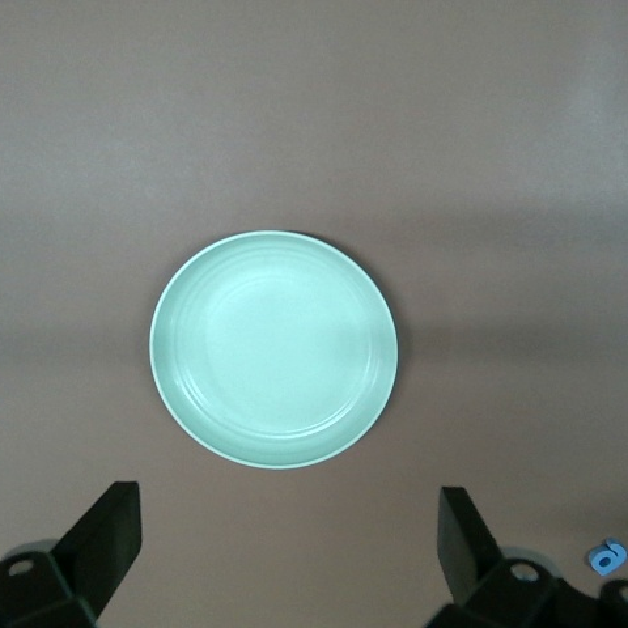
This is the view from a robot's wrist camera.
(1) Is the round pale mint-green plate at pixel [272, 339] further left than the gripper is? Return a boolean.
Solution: True
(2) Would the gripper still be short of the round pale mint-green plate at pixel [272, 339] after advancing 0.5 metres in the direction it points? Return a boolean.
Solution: False
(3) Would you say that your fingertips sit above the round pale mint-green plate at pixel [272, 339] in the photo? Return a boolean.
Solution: False
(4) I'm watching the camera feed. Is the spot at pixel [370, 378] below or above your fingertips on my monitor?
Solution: Above
